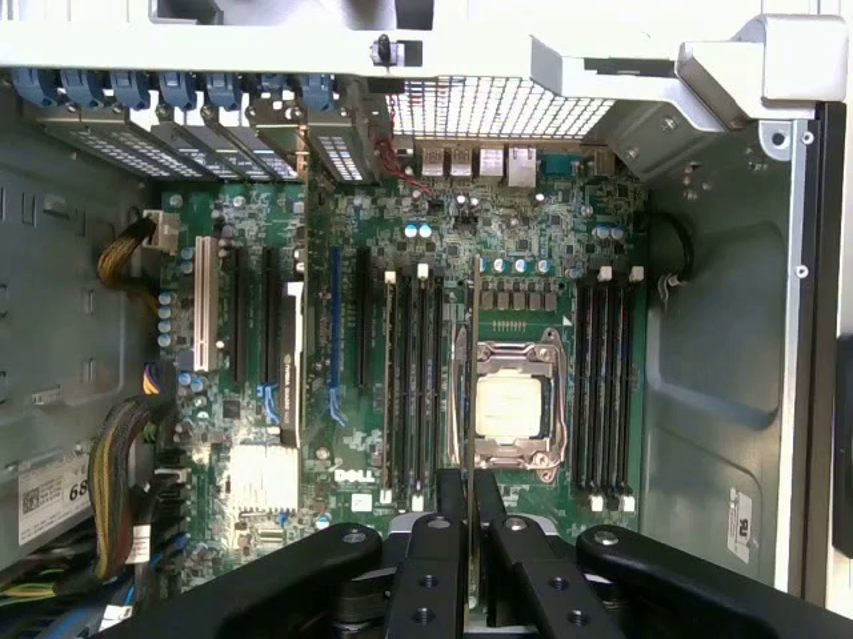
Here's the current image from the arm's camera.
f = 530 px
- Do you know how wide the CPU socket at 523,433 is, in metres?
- 0.058 metres
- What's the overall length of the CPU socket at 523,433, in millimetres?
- 82 millimetres
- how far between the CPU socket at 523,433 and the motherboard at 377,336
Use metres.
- 0.114 metres
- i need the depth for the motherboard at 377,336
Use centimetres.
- 34.6 centimetres
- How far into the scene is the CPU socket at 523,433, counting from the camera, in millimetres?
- 340 millimetres
